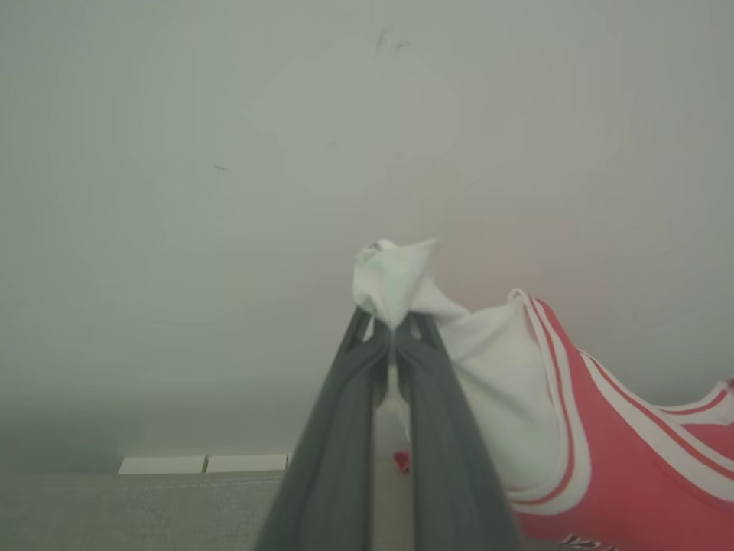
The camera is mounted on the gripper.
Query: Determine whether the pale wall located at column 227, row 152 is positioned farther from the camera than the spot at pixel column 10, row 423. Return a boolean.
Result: False
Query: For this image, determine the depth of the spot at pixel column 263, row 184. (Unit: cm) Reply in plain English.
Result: Looking through the camera, the spot at pixel column 263, row 184 is about 28.3 centimeters away.
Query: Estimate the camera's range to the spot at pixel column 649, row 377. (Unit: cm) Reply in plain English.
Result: Along the camera's viewing axis, the spot at pixel column 649, row 377 is 41.0 centimeters out.
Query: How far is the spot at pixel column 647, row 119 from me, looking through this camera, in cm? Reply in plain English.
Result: The spot at pixel column 647, row 119 is at a depth of 25.6 centimeters.
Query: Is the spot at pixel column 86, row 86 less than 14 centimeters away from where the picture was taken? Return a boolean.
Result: False
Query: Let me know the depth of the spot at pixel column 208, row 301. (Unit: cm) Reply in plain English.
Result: The spot at pixel column 208, row 301 lies at roughly 34.0 centimeters from the camera.
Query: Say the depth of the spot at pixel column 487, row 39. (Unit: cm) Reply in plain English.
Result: In this image, the depth of the spot at pixel column 487, row 39 is roughly 23.0 centimeters.
